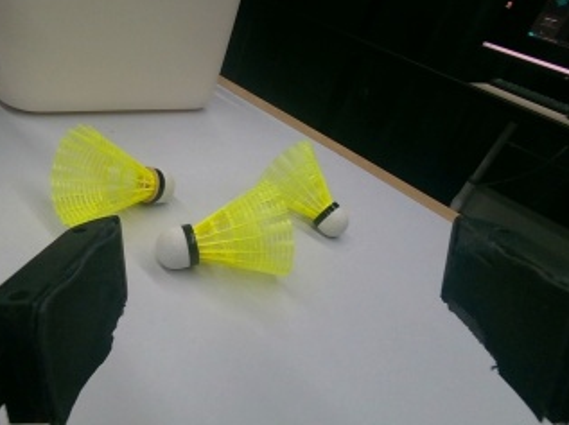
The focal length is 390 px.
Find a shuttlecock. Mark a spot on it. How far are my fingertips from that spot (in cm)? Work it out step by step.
Where the fingertips would meet: at (282, 239), depth ~ 11.2 cm
Shuttlecock: at (101, 180), depth ~ 25.5 cm
Forward = object depth - fingertip depth = 25.5 - 11.2 = 14.3 cm
Right of the fingertips ~ -10.7 cm
Down from the fingertips ~ -2.9 cm
Total distance = sqrt(forward**2 + right**2 + down**2) = sqrt(14.3**2 + (-10.7)**2 + (-2.9)**2) = 18.1 cm
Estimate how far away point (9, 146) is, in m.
0.304
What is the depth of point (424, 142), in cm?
158.2
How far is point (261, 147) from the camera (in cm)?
45.5
